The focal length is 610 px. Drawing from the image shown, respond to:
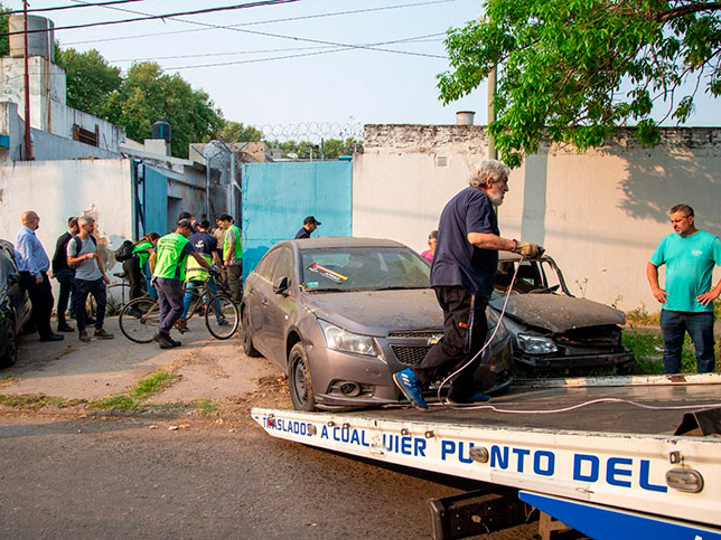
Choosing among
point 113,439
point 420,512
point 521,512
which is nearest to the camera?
point 521,512

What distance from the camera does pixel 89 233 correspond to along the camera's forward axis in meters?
9.43

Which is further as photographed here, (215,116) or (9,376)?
(215,116)

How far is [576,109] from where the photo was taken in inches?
382

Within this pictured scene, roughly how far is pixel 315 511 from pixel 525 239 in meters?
9.24

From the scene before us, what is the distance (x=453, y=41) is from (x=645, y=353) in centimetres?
584

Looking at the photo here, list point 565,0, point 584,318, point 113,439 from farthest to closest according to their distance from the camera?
point 565,0
point 584,318
point 113,439

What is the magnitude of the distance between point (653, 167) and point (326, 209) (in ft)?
21.0

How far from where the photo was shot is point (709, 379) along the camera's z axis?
15.1 ft

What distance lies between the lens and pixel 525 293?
7562 millimetres

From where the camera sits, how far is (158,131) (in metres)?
26.7

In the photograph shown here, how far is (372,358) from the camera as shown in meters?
4.66

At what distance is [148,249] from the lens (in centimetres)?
1121

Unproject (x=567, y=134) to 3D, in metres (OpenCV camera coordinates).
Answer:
(3.41, -2.24, 10.26)

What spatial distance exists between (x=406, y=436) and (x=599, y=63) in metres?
7.19

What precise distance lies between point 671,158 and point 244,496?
435 inches

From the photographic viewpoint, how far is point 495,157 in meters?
10.7

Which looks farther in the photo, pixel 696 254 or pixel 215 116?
pixel 215 116

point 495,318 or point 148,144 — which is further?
point 148,144

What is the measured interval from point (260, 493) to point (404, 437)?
1194 millimetres

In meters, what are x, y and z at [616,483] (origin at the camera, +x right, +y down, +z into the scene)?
(1.03, 0.86, 2.51)

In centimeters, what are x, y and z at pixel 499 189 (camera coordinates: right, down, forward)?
(97, -56, 433)

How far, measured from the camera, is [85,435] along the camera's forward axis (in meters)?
5.26
